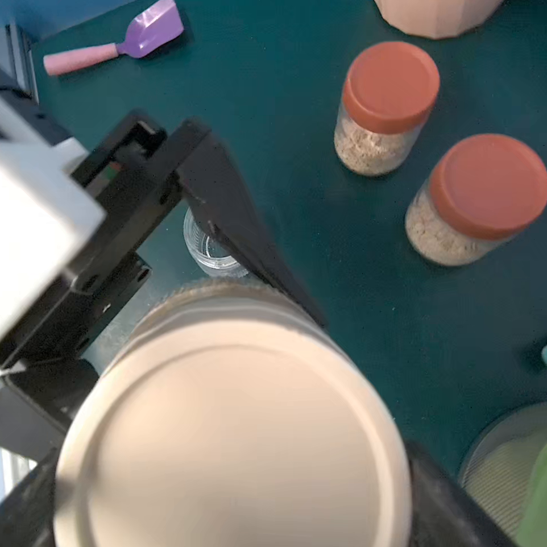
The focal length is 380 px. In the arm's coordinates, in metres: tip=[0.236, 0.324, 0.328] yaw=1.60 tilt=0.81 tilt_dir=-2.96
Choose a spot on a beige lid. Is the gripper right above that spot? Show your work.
Beige lid: at (229, 481)
Spot straight below the gripper: (223, 470)
Gap right in the picture ≈ 0.003 m
Gap up in the picture ≈ 0.000 m
Picture right, in the arm's axes = (cos(yaw), sin(yaw)) = (cos(1.60), sin(1.60)) = (-0.029, 1.000)
Picture up, in the arm's axes = (-sin(yaw), cos(yaw)) = (-1.000, -0.029)
Move = gap right * picture right + gap up * picture up = 0.003 * (-0.029, 1.000) + 0.000 * (-1.000, -0.029) = (0.000, 0.003) m
New position = tip + move = (0.236, 0.324) + (0.000, 0.003) = (0.236, 0.327) m
Distance to move = sqrt(0.000^2 + 0.003^2) = 0.003 m
Lined up (within 0.02 m)? 0.003 < 0.02, so yes
